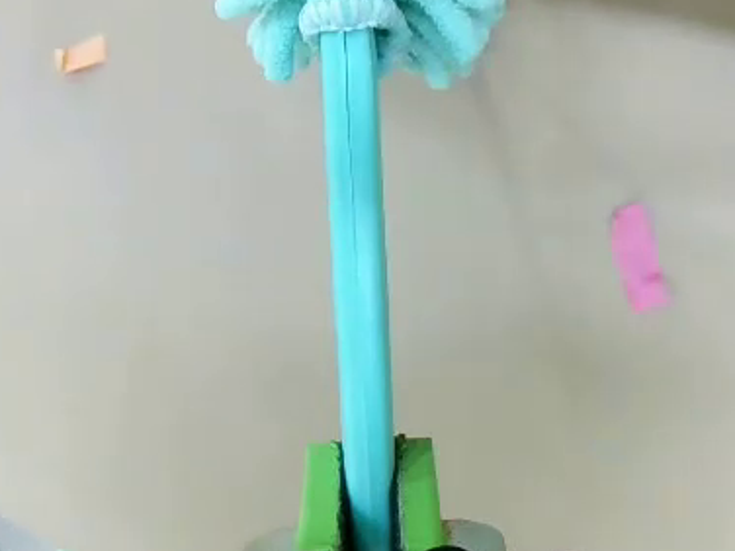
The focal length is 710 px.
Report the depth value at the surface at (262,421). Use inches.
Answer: It's roughly 16 inches from the lens.
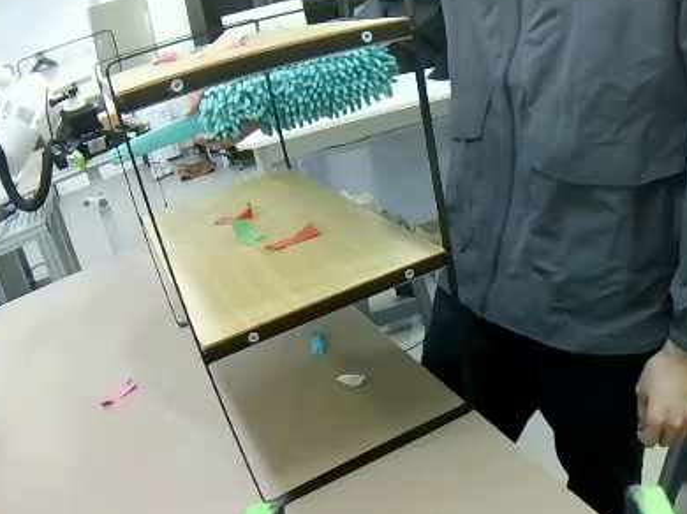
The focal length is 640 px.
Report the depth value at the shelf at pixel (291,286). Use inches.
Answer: It's roughly 19 inches from the lens.
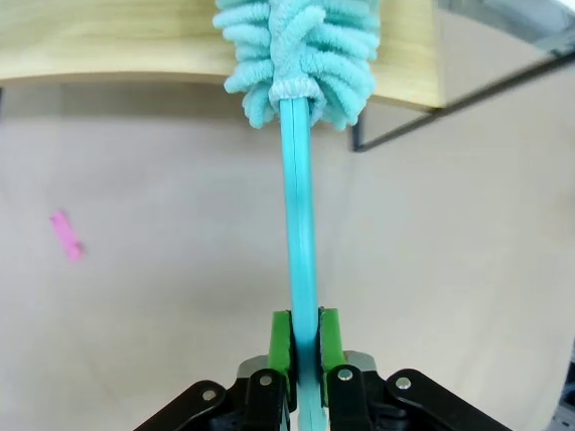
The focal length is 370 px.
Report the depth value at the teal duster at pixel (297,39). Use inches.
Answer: It's roughly 5 inches from the lens.
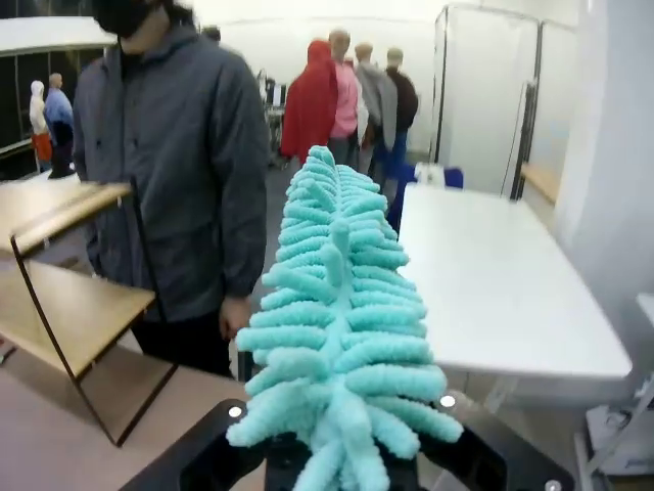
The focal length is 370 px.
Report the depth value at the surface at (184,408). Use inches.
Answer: It's roughly 21 inches from the lens.
